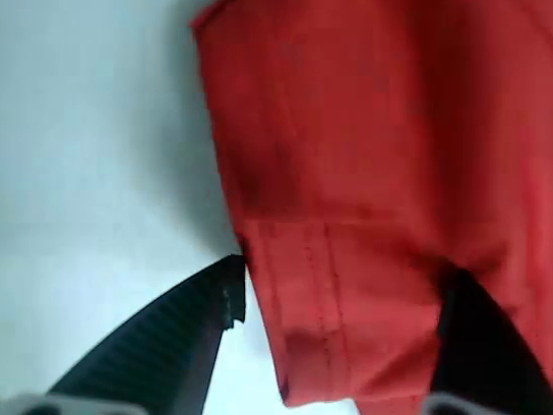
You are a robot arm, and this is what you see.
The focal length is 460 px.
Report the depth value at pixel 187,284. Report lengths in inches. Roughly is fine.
4

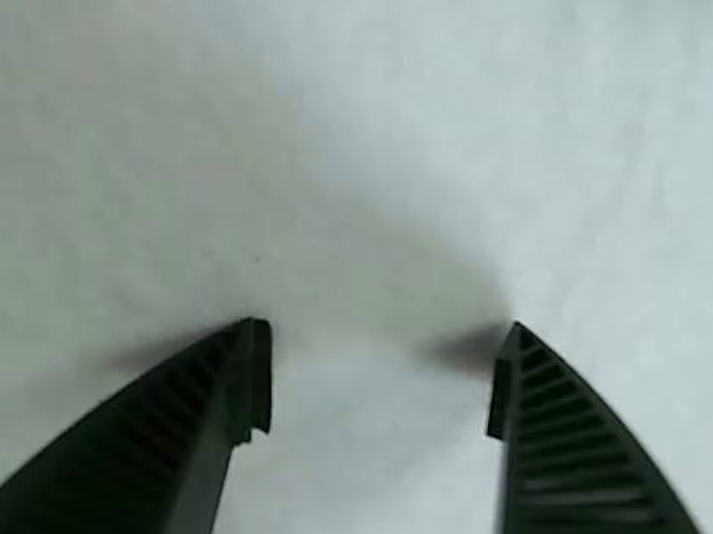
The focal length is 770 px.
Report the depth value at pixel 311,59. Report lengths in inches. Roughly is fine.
4

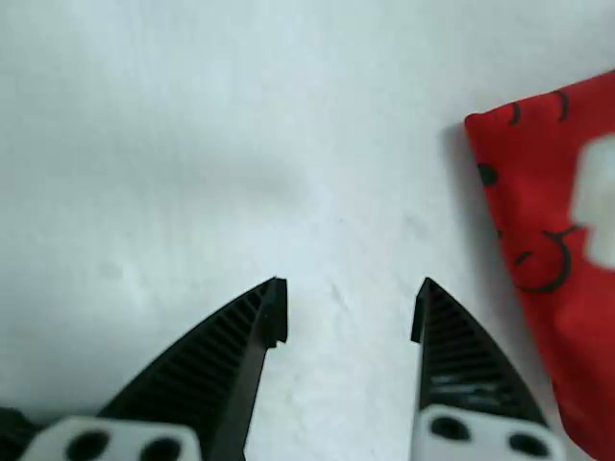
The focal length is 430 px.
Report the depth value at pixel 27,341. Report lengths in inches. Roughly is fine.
8

